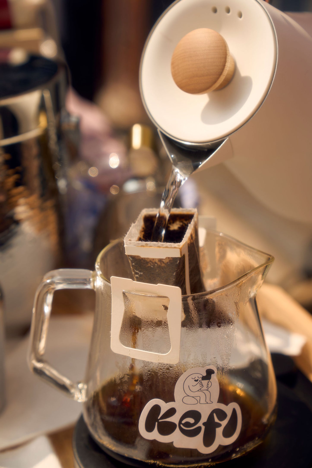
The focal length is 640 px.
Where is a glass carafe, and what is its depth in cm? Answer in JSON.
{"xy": [171, 358], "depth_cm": 33.3}
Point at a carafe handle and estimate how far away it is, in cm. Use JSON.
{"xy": [43, 326], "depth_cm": 38.2}
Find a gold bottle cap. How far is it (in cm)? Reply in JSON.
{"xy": [142, 151], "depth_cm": 55.5}
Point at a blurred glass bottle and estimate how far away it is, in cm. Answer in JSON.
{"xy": [134, 187], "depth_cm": 55.5}
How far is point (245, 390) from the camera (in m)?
0.365
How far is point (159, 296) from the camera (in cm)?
33.2
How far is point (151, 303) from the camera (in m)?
0.339
